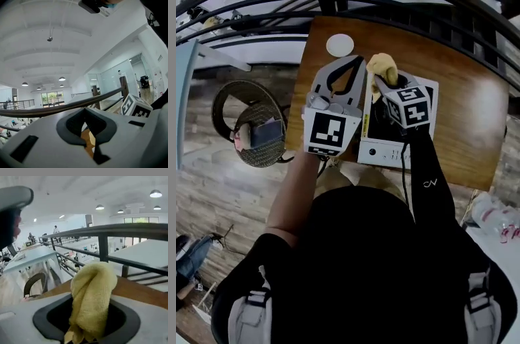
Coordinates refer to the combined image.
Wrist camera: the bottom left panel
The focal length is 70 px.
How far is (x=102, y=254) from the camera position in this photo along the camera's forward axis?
54.6 centimetres

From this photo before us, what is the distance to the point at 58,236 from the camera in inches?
44.05

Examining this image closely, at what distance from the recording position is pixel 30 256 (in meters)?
1.093

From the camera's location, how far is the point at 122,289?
0.308 m

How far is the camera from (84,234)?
24.13 inches

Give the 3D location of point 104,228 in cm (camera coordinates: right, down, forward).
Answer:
(12.9, -19.8, 43.4)

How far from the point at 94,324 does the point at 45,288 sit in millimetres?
588

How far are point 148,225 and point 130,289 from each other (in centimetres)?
30.2

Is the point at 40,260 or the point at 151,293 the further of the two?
the point at 40,260

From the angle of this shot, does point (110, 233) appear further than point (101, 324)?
Yes

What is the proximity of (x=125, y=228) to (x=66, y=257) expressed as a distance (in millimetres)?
1002

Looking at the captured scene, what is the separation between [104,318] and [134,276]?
2151 mm

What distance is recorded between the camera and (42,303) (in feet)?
0.230

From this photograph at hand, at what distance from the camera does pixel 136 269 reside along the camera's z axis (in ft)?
5.533

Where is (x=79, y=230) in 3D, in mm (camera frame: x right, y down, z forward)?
(-43, -275, 651)

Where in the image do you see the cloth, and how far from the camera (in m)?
[91,289], 0.084 m

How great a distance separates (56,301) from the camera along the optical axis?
7.7cm

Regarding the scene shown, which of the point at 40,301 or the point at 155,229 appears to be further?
the point at 155,229
